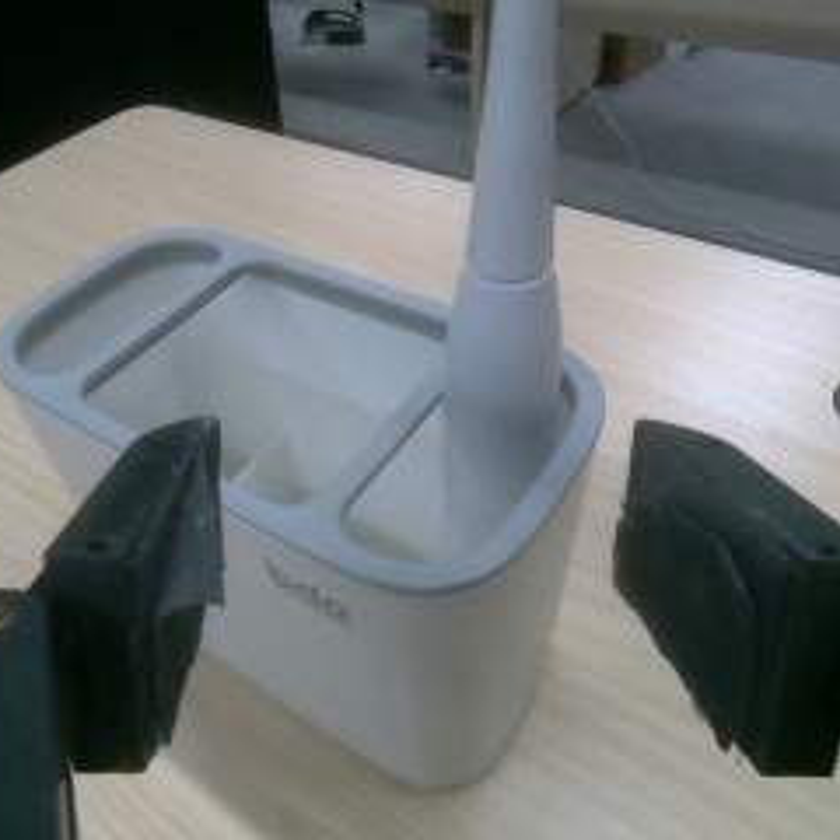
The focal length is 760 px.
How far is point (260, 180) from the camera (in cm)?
48.9
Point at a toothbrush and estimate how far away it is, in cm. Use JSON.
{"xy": [498, 400], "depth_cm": 15.3}
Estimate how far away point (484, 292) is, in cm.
13.8
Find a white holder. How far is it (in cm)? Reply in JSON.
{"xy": [383, 631], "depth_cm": 14.9}
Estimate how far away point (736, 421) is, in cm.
30.9
